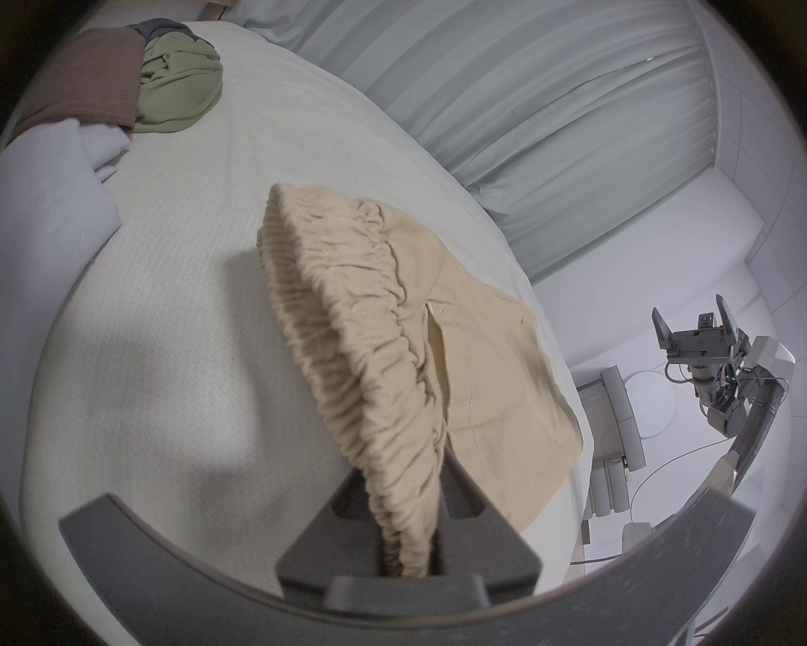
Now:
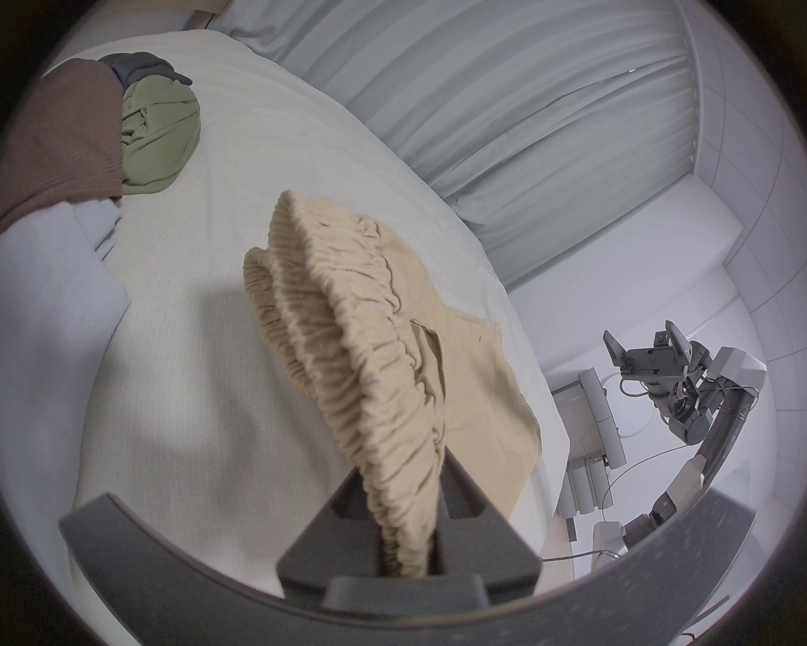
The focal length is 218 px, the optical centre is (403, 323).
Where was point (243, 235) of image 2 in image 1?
[268, 177]
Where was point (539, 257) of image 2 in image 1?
[563, 249]
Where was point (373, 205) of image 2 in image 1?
[402, 176]
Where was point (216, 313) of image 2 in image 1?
[227, 248]
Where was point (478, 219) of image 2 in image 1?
[501, 208]
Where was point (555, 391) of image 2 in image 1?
[579, 388]
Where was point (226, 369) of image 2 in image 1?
[232, 314]
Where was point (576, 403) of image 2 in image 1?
[596, 402]
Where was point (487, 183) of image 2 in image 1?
[510, 171]
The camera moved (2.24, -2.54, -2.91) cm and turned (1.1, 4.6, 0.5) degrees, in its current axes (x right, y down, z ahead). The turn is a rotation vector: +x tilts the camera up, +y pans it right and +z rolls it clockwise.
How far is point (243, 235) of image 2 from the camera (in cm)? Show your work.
In image 1: (268, 177)
Lens distortion: too large to triangulate
Depth ≈ 13.4 cm
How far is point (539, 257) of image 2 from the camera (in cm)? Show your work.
In image 1: (563, 249)
Lens distortion: too large to triangulate
Depth ≈ 169.6 cm
